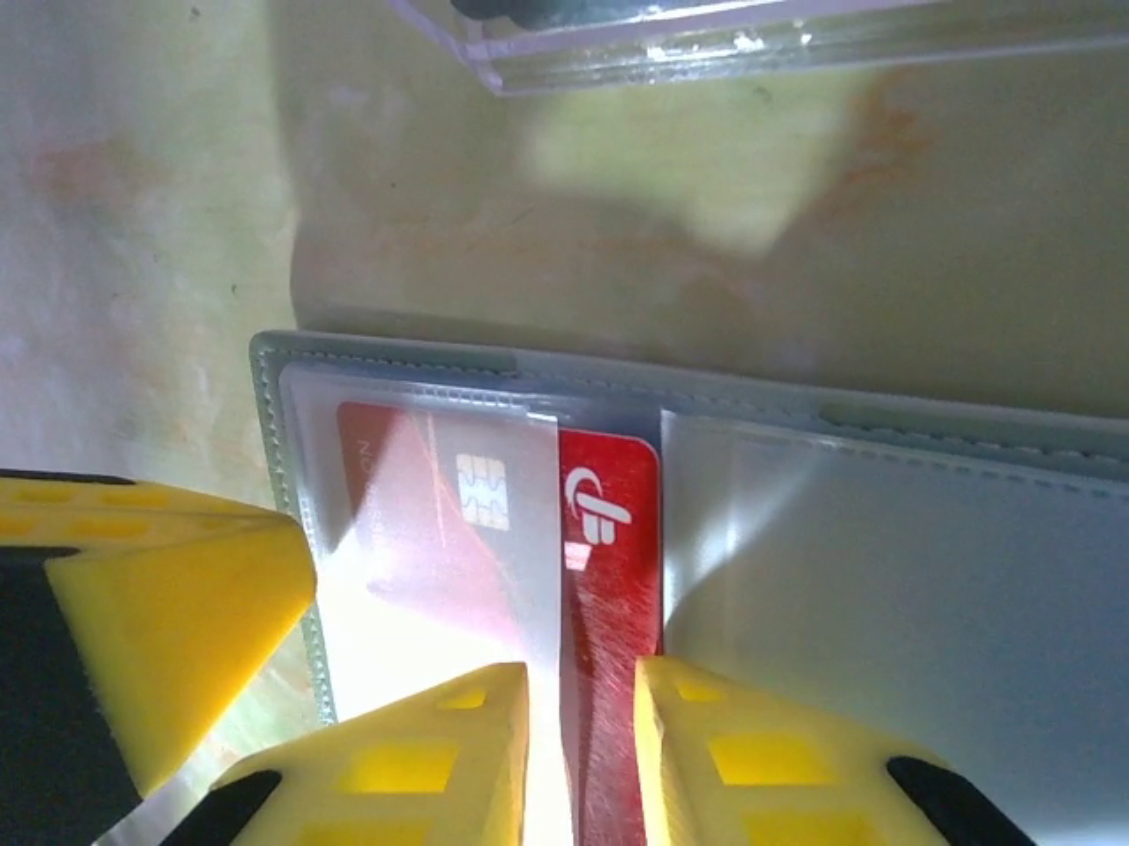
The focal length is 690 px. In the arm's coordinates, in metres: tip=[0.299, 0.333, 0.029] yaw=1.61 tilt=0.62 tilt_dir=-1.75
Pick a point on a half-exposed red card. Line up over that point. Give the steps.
Half-exposed red card: pixel (609, 529)
Where the gripper would land: (614, 661)
Offset right in the picture ≈ 0.000 m
Offset up in the picture ≈ 0.021 m
Picture right, in the arm's axes = (cos(yaw), sin(yaw)) = (cos(1.61), sin(1.61)) = (-0.039, 0.999)
Picture up, in the arm's axes = (-sin(yaw), cos(yaw)) = (-0.999, -0.039)
Move = offset right × picture right + offset up × picture up = 0.000 × (-0.039, 0.999) + 0.021 × (-0.999, -0.039) = (-0.021, -0.001) m
Target = tip + move = (0.299, 0.333) + (-0.021, -0.001) = (0.278, 0.332) m
Distance to move = √((-0.021)² + (-0.001)²) = 0.021 m
Lined up before the move (within 0.02 m)? 0.021 ≥ 0.02, so no
